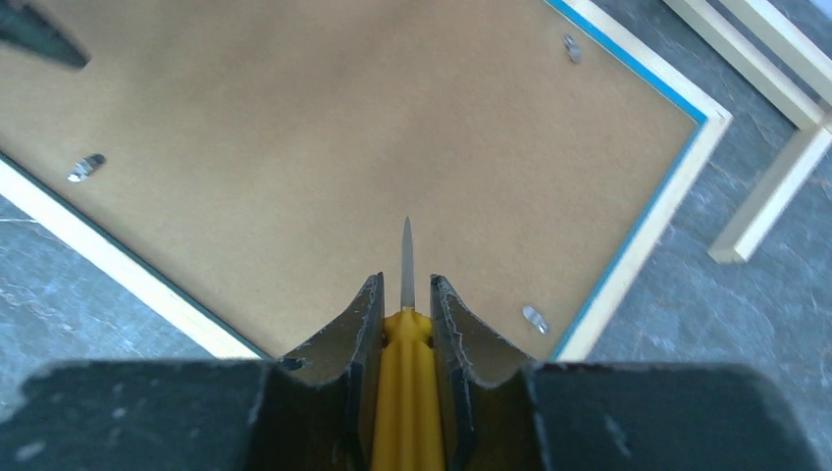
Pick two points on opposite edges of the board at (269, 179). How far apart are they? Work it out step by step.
True span ≈ 39.6 cm
Endpoints: (38, 179), (661, 179)
Apparent span = 661 − 38 = 623 px
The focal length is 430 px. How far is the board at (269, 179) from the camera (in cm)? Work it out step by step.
Distance = focal length × true span / apparent span = 430 × 39.6 / 623 = 27.3 cm
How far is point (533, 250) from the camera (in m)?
0.276
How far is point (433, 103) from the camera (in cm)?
28.1
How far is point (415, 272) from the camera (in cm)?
26.4
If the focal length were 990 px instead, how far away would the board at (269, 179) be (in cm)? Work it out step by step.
Distance = focal length × true span / apparent span = 990 × 39.6 / 623 = 62.9 cm
